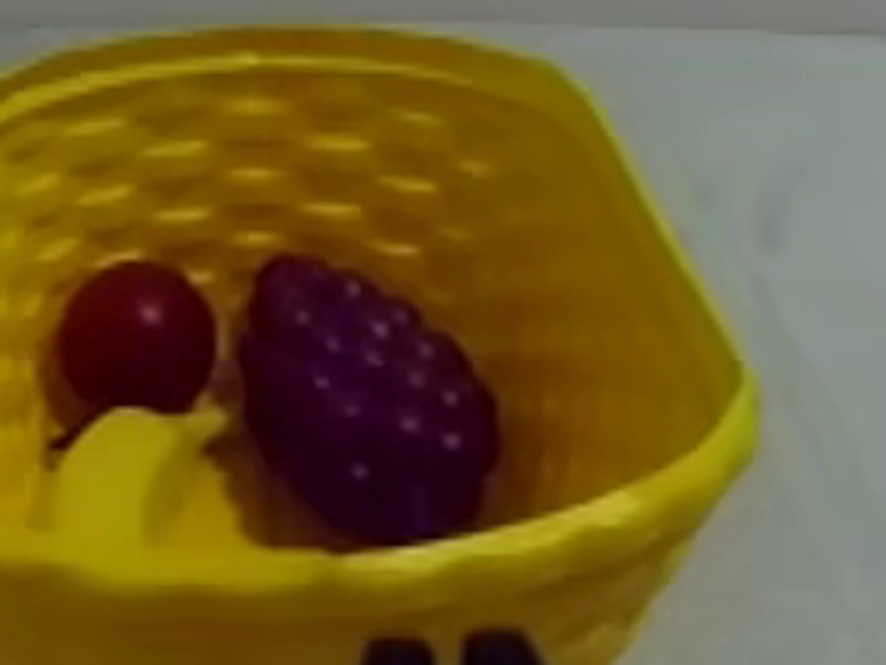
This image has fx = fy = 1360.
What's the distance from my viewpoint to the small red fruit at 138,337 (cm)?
39.6 centimetres.
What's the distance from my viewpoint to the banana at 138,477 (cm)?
37.0 centimetres.
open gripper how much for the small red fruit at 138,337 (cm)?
4.8 centimetres.
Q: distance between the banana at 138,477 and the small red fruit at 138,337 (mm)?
47 millimetres.
